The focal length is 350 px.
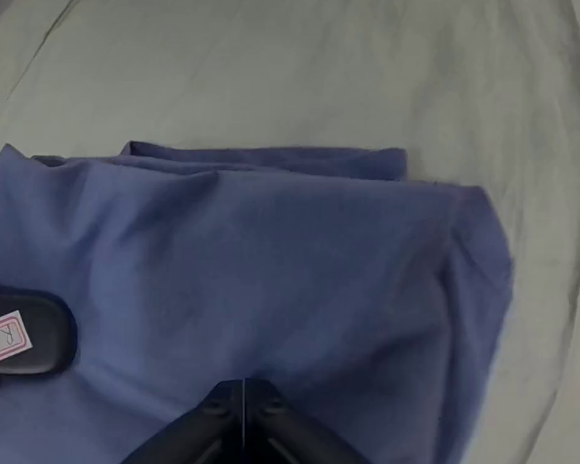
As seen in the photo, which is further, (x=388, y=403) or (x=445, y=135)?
(x=445, y=135)

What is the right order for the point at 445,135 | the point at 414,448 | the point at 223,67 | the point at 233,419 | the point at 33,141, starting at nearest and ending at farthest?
the point at 233,419 → the point at 414,448 → the point at 445,135 → the point at 223,67 → the point at 33,141

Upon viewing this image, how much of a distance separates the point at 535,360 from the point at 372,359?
6.5 centimetres

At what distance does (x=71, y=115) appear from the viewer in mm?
217

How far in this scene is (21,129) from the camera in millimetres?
235

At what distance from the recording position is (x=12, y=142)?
23.4cm

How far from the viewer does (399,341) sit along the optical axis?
12.4 cm

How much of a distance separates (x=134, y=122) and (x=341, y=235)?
14.8 cm

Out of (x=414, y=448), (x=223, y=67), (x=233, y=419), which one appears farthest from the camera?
(x=223, y=67)

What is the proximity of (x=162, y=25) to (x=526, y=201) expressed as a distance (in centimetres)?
26.1

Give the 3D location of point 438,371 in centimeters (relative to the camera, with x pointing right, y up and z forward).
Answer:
(5.7, -5.1, 11.8)

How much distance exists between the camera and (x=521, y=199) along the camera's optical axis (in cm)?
12.8

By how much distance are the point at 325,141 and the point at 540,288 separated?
0.365ft

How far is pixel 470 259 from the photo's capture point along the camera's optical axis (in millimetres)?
126

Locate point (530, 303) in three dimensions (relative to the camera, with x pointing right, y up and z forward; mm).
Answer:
(94, -26, 115)

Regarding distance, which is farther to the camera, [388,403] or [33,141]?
[33,141]

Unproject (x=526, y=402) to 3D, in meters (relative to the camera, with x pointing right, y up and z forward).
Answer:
(0.091, -0.062, 0.104)

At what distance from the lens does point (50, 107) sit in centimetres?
23.2

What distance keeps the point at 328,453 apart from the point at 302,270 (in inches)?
2.83

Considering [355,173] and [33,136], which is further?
[33,136]

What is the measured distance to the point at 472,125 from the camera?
0.143 metres

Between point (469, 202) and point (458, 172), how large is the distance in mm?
15

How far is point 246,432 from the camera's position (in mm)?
84
